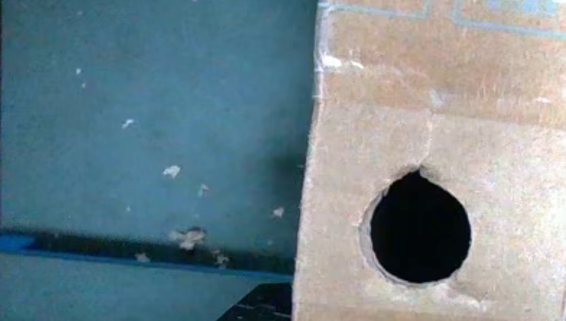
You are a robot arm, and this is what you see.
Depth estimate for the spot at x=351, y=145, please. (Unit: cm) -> 10.7 centimetres from the camera.
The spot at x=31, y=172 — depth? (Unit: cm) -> About 31.5 centimetres.
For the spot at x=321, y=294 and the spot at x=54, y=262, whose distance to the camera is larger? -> The spot at x=54, y=262 is the more distant one.
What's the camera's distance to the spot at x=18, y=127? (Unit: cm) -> The spot at x=18, y=127 sits about 31.6 centimetres away.
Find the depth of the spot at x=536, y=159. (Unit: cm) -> Its depth is about 10.1 centimetres.
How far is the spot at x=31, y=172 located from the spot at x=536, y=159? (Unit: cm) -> Just about 26.5 centimetres.
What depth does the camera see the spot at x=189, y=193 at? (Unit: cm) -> The camera is 31.0 centimetres from the spot at x=189, y=193.
